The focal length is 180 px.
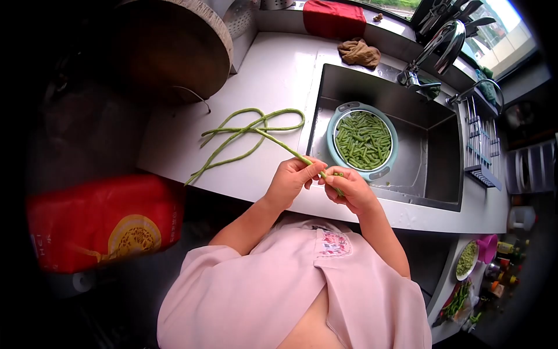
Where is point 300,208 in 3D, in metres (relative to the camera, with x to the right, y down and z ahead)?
(0.010, 0.087, 0.440)

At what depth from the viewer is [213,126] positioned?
0.447 meters

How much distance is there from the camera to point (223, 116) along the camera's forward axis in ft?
1.481

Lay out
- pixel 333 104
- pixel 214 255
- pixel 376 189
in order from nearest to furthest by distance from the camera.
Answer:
pixel 214 255 → pixel 376 189 → pixel 333 104

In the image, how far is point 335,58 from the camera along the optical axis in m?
0.480

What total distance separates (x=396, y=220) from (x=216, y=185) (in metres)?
0.487

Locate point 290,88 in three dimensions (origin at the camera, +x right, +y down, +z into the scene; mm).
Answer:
(-17, -240, 461)

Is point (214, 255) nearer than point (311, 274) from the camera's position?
No

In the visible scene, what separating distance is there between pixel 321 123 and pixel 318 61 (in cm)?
24.8

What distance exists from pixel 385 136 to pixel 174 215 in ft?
2.602

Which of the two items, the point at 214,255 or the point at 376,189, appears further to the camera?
the point at 376,189

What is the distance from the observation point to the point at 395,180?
0.641 m

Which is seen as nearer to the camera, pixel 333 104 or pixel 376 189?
pixel 376 189

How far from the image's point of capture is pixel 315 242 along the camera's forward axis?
303 millimetres

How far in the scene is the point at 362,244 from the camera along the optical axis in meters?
0.325

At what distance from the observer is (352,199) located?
311mm

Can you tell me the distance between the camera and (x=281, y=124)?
442mm

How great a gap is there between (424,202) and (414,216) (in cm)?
5.6

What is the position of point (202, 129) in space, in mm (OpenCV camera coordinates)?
(-270, -125, 447)

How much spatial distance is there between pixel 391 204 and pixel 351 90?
0.562 meters

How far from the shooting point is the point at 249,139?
44.0 centimetres

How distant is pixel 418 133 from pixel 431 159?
0.472 ft

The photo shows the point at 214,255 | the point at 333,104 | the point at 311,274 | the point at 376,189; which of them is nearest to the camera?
the point at 311,274
